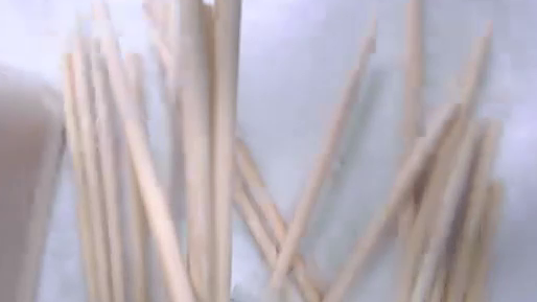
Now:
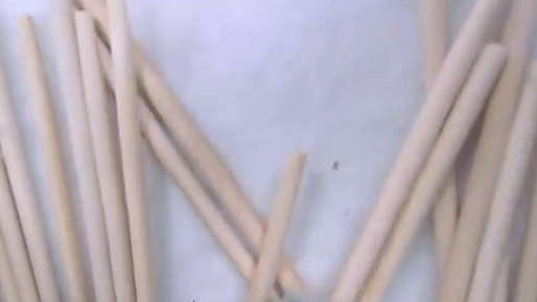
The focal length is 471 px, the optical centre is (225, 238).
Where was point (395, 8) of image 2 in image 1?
[376, 76]
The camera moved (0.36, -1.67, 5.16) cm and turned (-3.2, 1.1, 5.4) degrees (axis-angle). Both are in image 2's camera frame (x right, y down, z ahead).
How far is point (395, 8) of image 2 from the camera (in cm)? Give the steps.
In image 1: (376, 76)
Lens distortion: small
Without the rotation = (376, 76) rotated by (3.2, -1.1, -5.4) degrees = (352, 34)
Parallax in x = 352 - 395 = -43 px
Pixels from centre = 352 - 225 = 127 px
Depth = (focal length · move right - pixels from centre · move ahead) / parallax = (471 · 0.36 - 127 · 5.16) / (-43) = (169.56 - 655.32) / (-43) = -485.76 / (-43) = 11.3 cm
